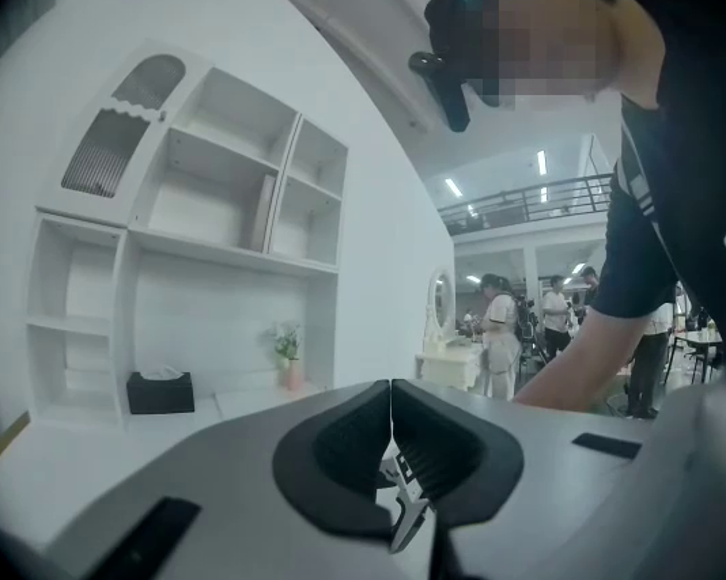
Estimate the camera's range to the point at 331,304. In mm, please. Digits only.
819
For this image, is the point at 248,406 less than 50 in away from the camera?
yep
